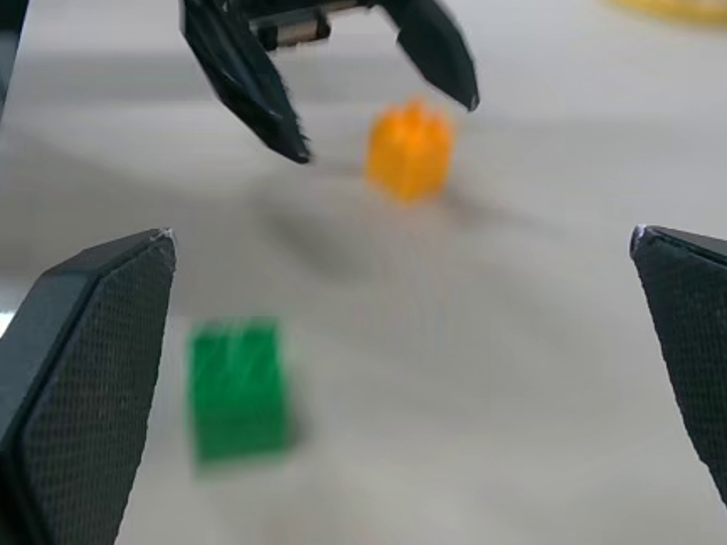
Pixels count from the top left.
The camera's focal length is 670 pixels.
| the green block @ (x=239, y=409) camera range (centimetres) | 19.8 |
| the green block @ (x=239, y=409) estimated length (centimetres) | 4.2 |
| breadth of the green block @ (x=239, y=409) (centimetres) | 2.9 |
